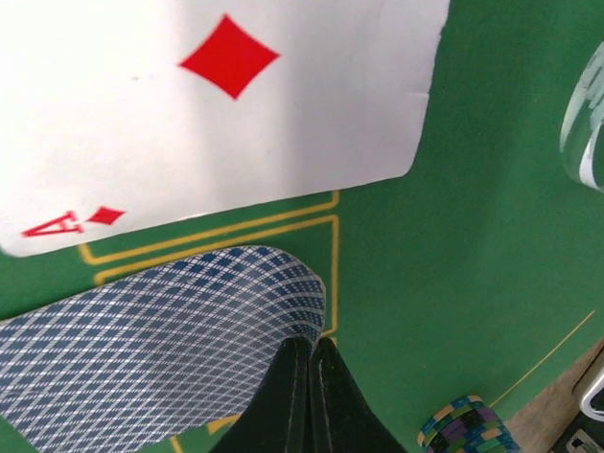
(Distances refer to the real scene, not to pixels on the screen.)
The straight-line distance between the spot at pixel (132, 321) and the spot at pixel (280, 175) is 2in.
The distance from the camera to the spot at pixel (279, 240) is 3in.
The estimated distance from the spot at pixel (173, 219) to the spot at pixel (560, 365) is 9in.
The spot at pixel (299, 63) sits 3in from the camera.
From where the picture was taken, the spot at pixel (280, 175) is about 3in away.
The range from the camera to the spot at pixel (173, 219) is 3in.
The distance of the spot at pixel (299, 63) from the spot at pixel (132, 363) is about 3in.
